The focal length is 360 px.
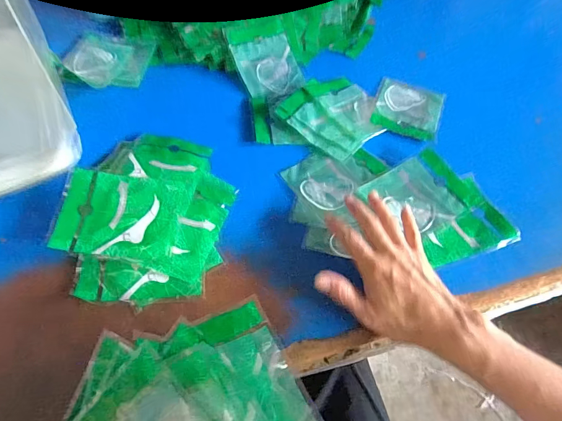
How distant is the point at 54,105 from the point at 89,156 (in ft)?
0.349

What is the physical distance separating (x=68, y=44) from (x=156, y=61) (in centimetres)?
14.5

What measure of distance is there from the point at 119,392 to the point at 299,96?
1.459 feet

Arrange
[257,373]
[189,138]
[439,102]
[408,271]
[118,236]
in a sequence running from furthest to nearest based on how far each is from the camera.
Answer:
[439,102], [189,138], [118,236], [408,271], [257,373]

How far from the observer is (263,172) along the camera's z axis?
0.491 metres

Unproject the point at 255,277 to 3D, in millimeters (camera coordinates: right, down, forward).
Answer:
(-29, 75, 408)

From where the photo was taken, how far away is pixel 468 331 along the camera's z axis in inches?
12.47

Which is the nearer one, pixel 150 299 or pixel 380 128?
pixel 150 299

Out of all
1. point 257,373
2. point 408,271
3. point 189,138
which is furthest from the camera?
point 189,138

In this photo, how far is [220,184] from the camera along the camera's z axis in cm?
46.5

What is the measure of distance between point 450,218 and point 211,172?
31.1 centimetres

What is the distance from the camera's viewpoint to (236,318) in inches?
13.04

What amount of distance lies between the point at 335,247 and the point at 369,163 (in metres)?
0.151

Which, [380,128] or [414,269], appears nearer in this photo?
[414,269]

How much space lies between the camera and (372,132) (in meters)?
0.546

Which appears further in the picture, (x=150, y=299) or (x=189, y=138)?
(x=189, y=138)

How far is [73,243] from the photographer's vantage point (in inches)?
15.45

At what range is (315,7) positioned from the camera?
0.617m

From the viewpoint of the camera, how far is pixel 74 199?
0.415 m

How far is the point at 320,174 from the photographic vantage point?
1.630 feet

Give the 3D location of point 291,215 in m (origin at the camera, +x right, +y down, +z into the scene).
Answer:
(0.013, 0.006, 0.455)

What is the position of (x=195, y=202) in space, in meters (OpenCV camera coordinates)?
(-0.103, -0.009, 0.439)

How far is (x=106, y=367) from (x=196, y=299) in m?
0.102
